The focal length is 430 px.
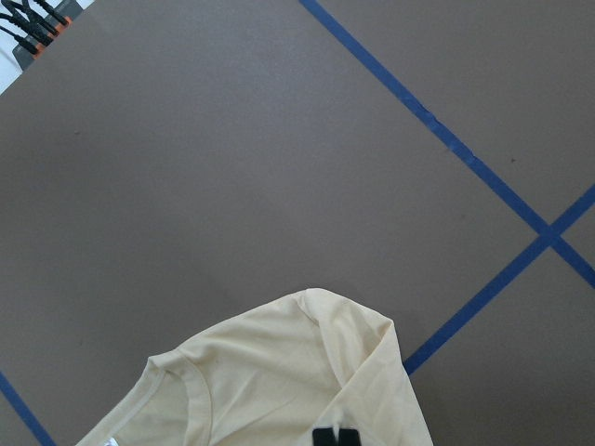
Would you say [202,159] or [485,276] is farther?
[202,159]

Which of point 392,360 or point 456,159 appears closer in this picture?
point 392,360

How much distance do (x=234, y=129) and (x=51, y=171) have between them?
16.3 cm

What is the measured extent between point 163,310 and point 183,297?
0.020 metres

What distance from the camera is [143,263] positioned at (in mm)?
349

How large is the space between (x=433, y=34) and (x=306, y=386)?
0.287m

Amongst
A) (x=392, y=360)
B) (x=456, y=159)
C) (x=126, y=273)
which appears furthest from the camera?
(x=126, y=273)

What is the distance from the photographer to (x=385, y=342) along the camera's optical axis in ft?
1.001

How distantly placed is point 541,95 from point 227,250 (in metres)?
0.268

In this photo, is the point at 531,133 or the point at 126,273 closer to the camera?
the point at 531,133

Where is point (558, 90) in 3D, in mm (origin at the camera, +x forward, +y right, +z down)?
(322, 195, -99)

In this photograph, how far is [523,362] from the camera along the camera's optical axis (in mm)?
308

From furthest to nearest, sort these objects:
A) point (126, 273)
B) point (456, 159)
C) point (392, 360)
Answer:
1. point (126, 273)
2. point (456, 159)
3. point (392, 360)

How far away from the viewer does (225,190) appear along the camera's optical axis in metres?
0.347

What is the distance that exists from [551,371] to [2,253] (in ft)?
1.458

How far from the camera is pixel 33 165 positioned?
1.213 feet

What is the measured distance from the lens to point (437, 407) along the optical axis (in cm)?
31.3

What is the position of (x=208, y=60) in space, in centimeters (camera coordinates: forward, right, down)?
(35.9, -7.5, -13.4)

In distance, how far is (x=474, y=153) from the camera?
0.325 m

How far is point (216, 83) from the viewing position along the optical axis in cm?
35.6

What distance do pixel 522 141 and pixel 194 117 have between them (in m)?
0.258

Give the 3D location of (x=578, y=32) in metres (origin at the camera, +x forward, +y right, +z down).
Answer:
(0.324, 0.212, -0.143)

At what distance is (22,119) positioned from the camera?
37.5cm
